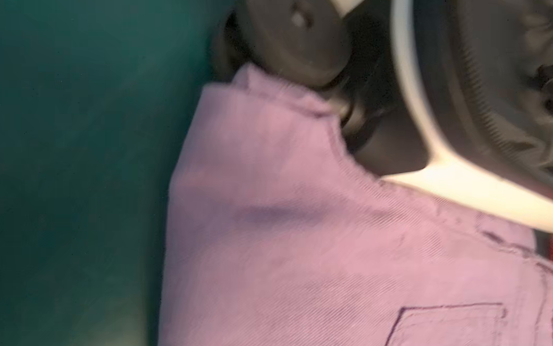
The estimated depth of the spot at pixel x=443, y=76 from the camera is 11.5 cm.
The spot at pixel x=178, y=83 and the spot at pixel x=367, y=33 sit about 9.0 cm from each other.
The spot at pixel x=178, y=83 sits 16.7 cm from the camera.
